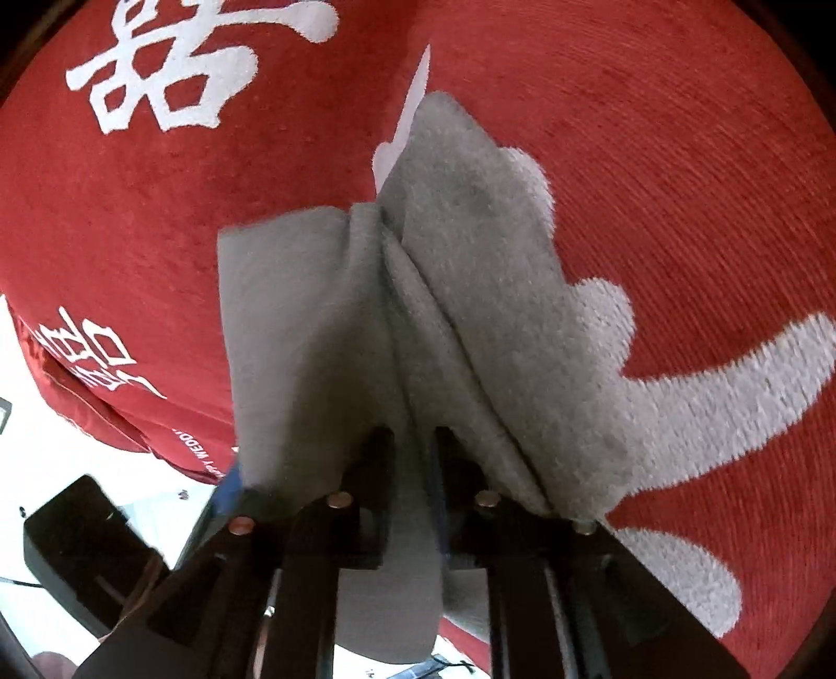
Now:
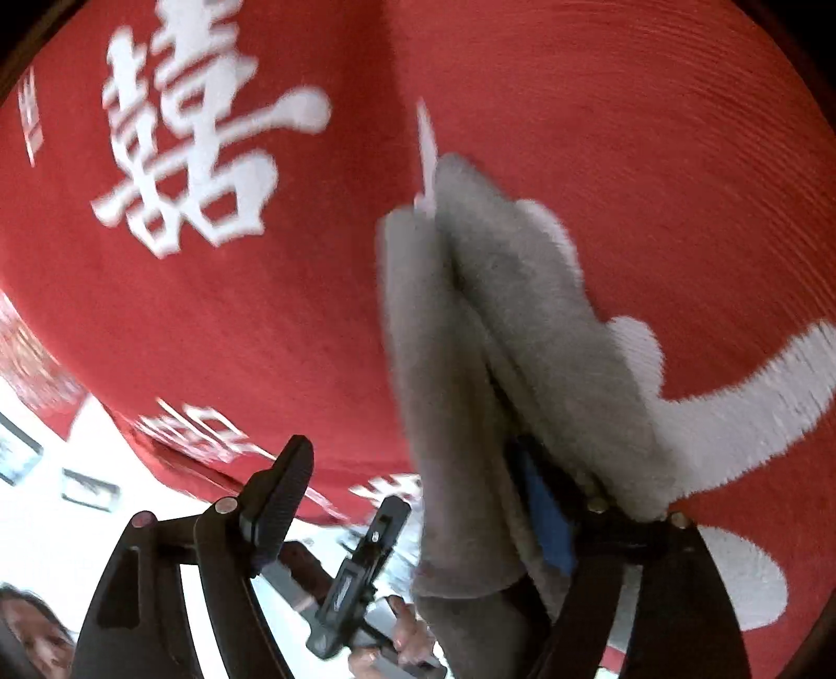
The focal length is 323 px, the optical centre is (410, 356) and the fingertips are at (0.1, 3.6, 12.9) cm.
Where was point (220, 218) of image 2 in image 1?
[180, 104]
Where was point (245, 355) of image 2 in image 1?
[150, 262]
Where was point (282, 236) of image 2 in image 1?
[233, 137]
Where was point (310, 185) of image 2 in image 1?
[283, 92]
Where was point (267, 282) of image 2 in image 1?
[199, 183]
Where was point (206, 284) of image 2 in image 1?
[137, 173]
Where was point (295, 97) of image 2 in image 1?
[310, 4]
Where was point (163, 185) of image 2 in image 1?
[141, 58]
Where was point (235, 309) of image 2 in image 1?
[157, 207]
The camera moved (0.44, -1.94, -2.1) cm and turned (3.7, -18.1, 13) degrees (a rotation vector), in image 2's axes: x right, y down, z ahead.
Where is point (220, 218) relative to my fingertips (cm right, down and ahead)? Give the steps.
Same point in image 1: (180, 104)
Lens distortion: too large to triangulate
Depth by eye ≈ 17.9 cm
Right of the camera ≈ -13.1 cm
Down from the camera ≈ -9.5 cm
From the fingertips = (right, down, depth) - fingertips = (-13.1, -9.5, 17.9) - (0.1, 3.6, 12.9) = (-13.2, -13.1, 5.0) cm
Between the fingers? no
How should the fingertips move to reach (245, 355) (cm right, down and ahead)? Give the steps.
Same point in image 1: (150, 262)
Lens distortion: too large to triangulate
Depth by eye ≈ 30.0 cm
Right of the camera ≈ -16.9 cm
Down from the camera ≈ -0.1 cm
From the fingertips = (right, down, depth) - fingertips = (-16.9, -0.1, 30.0) - (0.1, 3.6, 12.9) = (-17.0, -3.7, 17.1) cm
Between the fingers? no
